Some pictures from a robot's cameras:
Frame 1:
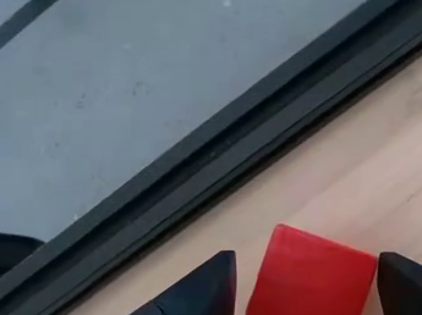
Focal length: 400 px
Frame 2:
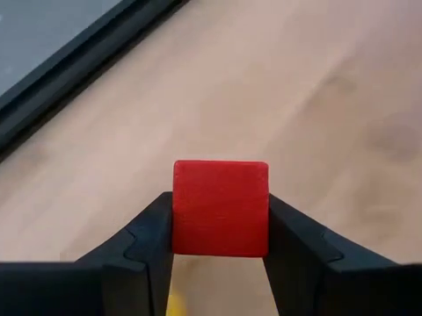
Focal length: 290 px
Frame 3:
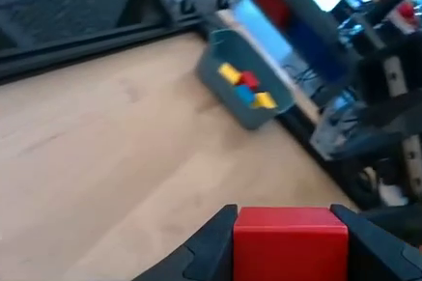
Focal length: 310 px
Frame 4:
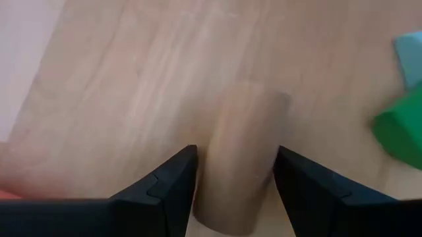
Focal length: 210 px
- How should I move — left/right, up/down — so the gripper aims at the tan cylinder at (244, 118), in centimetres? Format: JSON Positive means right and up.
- {"right_cm": 0.3, "up_cm": 2.5}
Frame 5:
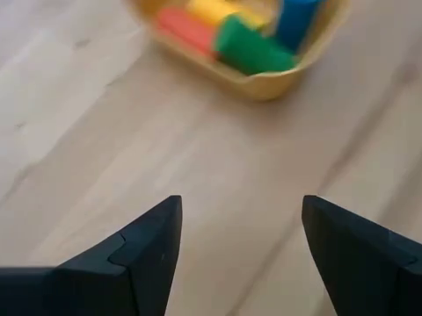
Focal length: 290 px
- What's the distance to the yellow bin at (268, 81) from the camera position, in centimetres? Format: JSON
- {"value_cm": 18.5}
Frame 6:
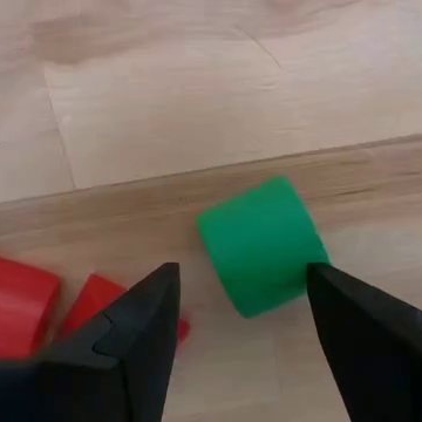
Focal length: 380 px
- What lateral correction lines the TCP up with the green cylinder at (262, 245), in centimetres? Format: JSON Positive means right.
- {"right_cm": 0.5}
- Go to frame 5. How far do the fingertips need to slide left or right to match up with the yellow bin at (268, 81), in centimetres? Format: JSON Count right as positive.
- {"right_cm": 2.5}
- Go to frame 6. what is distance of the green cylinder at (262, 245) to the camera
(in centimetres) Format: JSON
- {"value_cm": 10.5}
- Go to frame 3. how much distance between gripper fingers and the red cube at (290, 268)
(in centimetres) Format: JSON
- {"value_cm": 2.9}
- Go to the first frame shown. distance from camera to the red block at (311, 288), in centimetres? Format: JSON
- {"value_cm": 10.4}
